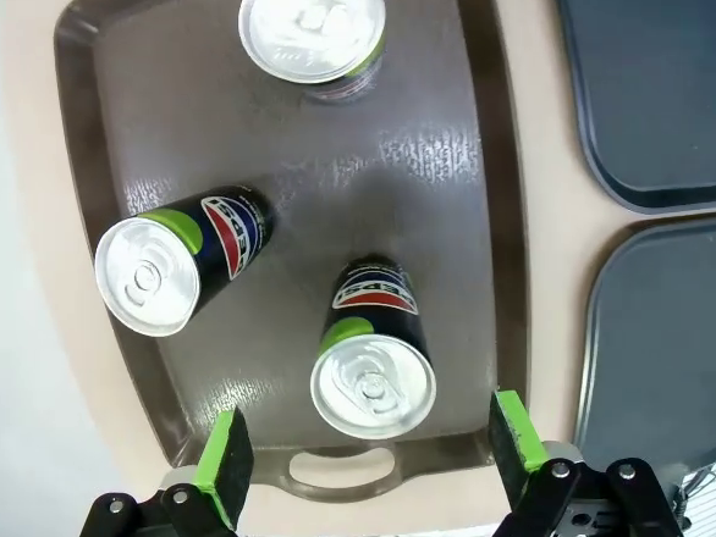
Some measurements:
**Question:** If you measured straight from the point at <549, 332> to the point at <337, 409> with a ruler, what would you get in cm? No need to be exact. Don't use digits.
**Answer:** nineteen centimetres

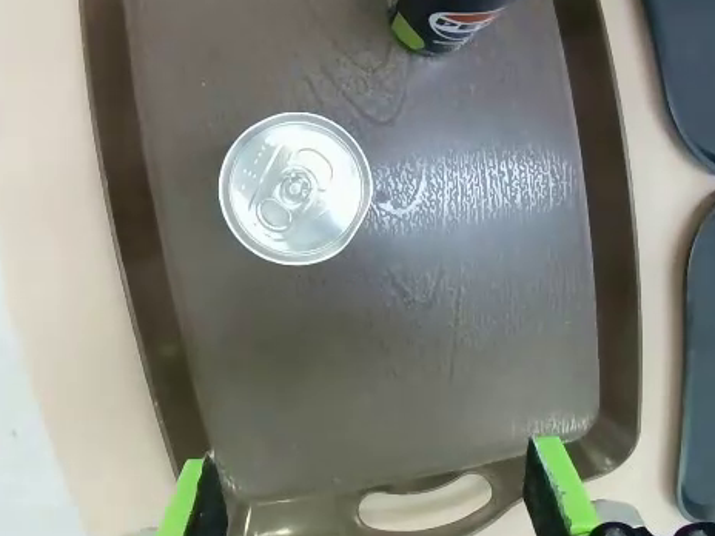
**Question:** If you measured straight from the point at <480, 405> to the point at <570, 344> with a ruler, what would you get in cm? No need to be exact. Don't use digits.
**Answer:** seven centimetres

